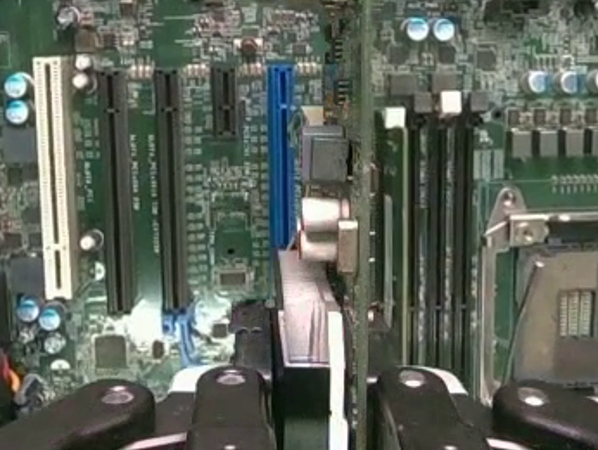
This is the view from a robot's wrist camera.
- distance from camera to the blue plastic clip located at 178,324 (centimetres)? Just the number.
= 25.5
